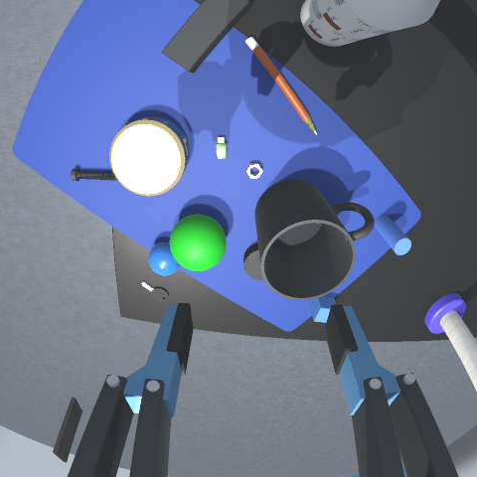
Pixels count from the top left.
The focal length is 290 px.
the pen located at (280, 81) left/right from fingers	right 1.2 in
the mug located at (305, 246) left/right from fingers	right 2.8 in
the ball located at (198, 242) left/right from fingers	left 2.2 in
